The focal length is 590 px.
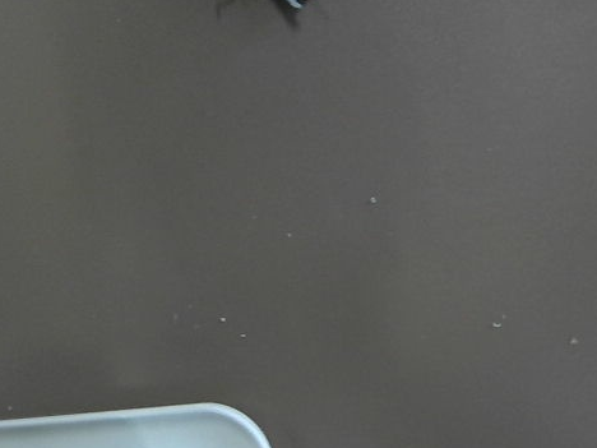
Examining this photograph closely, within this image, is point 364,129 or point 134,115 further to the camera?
point 134,115

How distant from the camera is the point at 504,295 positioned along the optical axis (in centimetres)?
27.3

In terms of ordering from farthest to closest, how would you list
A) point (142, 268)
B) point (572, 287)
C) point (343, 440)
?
point (142, 268)
point (343, 440)
point (572, 287)

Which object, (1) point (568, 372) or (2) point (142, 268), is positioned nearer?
(1) point (568, 372)

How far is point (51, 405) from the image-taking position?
12.55 inches

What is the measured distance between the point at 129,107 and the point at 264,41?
77 millimetres

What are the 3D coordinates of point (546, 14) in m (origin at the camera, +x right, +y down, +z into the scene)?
(0.115, -0.097, 0.269)

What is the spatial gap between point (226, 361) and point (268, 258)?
2.24 inches

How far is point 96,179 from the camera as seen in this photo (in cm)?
31.3

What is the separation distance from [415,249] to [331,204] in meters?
0.046

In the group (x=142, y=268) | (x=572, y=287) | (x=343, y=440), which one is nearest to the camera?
(x=572, y=287)

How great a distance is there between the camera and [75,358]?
316mm

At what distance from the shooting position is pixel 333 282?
289 mm

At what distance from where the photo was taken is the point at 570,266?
0.267 metres

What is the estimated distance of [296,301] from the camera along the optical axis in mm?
293

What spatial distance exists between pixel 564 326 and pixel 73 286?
247 mm

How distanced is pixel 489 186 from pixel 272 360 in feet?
0.446

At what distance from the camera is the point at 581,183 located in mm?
266

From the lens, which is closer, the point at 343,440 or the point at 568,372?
the point at 568,372

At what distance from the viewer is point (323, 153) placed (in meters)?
0.290

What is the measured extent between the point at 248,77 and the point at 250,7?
34 millimetres

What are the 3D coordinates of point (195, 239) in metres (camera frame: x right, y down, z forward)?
(-0.052, 0.008, 0.303)

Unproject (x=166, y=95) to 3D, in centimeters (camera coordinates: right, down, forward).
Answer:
(-6.6, -6.5, 30.6)
